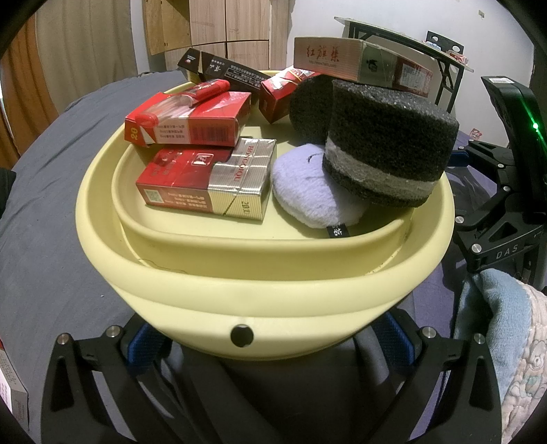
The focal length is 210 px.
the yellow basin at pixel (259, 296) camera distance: 57 mm
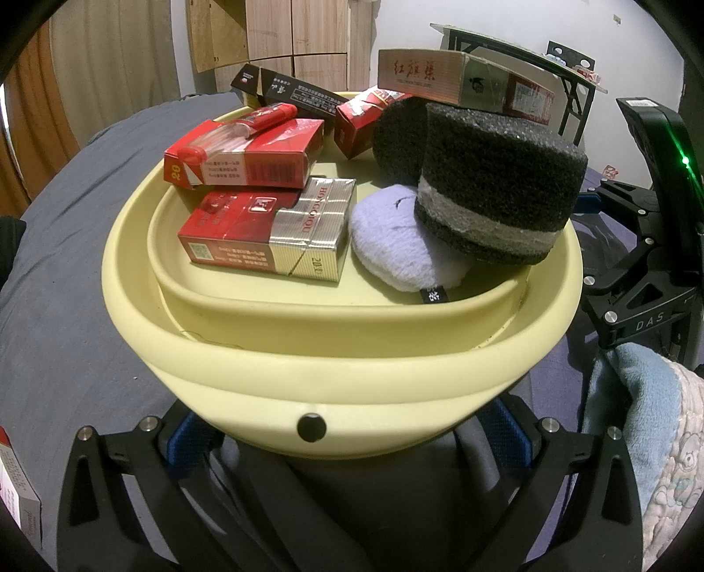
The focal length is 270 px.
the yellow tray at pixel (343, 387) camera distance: 58 mm
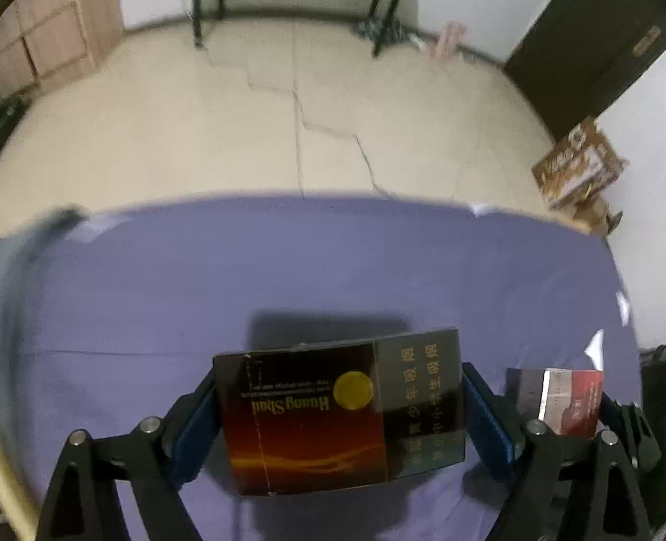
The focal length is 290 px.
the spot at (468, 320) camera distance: 174 mm
